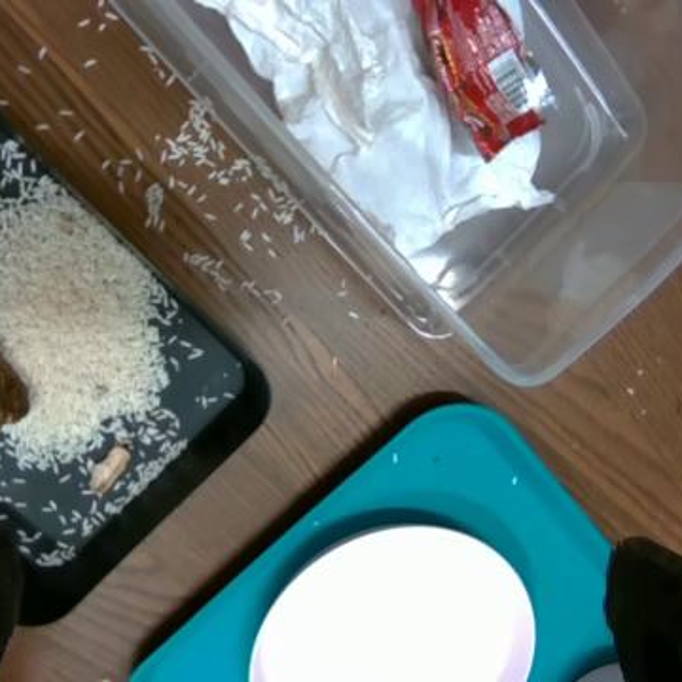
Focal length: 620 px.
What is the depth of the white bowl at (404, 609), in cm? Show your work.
Physical size ~ 16.6 cm
Opposite edges: (275, 604), (529, 604)
Size in pixels = 529 - 275 = 254 px
Distance from the camera = focal length * physical size / size in pixels = 620 * 16.6 / 254 = 40.5 cm
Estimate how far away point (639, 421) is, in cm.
41.1
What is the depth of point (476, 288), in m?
0.368
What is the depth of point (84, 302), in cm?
31.9
